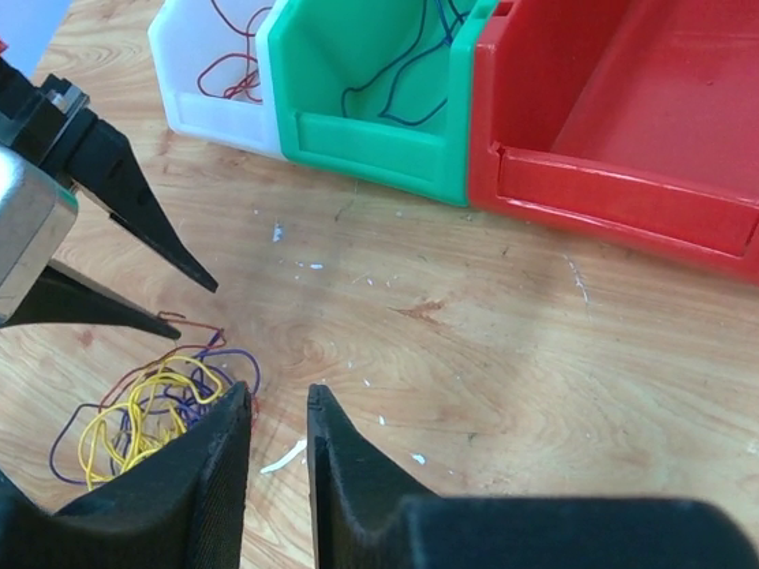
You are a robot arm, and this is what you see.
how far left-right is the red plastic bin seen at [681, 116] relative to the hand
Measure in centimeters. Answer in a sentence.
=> Measured sideways from the fingers, the position of the red plastic bin seen at [681, 116] is 16.6 centimeters right.
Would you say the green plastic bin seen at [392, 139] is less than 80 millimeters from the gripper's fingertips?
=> No
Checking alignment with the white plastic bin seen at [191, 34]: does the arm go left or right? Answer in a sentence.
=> With respect to the fingers, the white plastic bin seen at [191, 34] is located on the left.
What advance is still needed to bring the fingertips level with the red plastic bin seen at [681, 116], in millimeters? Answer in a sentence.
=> The gripper's remaining advance to be level with the red plastic bin seen at [681, 116] is 146 millimeters.
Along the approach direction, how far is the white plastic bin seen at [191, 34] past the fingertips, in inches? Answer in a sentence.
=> Ignoring sideways offset, the white plastic bin seen at [191, 34] is ahead of the fingertips along the tool axis by 12.4 inches.
